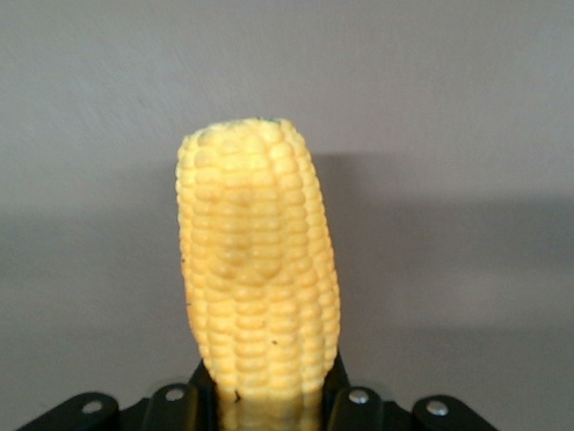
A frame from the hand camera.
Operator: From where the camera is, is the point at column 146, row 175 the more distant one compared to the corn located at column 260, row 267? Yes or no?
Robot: yes
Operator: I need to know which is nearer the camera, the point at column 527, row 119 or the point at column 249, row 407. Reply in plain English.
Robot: The point at column 249, row 407 is closest.
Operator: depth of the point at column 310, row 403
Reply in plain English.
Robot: It's 12.2 centimeters away.
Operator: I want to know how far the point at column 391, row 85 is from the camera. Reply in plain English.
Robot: It's roughly 18.7 centimeters from the lens.
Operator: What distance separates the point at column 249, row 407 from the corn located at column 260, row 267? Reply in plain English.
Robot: I'd say 3.7 centimeters.
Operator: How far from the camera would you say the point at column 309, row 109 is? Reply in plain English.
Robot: The camera is 19.2 centimeters from the point at column 309, row 109.
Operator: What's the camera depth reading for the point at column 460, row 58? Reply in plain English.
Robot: That's 18.2 centimeters.
